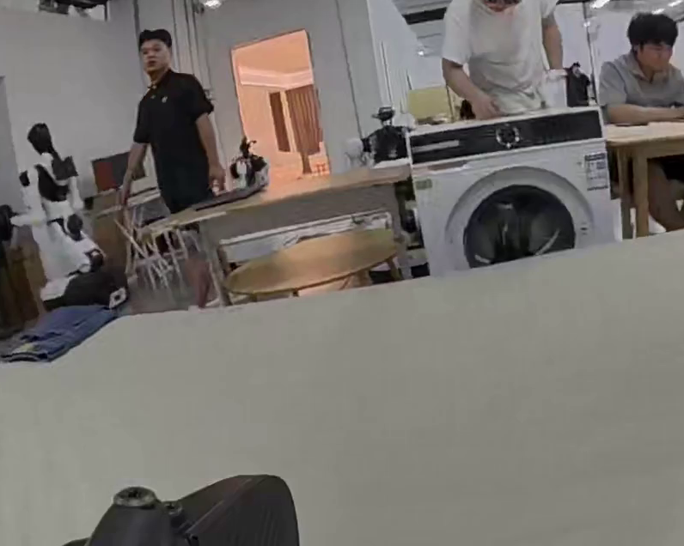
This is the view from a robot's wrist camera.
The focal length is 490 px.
Report the depth value at the spot at (306, 61). Measure in centimetres. Answer: 641.9
Which of the spot at (680, 147) and the spot at (369, 30) is the camera farther from? Answer: spot at (369, 30)
what depth is the spot at (261, 269) at
Measure in centimetres. Answer: 202.3
What's the depth to the spot at (247, 436)? Measure in centimetres. Answer: 56.7
If you measured from the camera, would the spot at (417, 512) or the spot at (280, 455) be closer? Answer: spot at (417, 512)
Taking depth into account, what's the distance between the spot at (306, 61) and the spot at (247, 436)? Measure in centimetres. Answer: 662.1
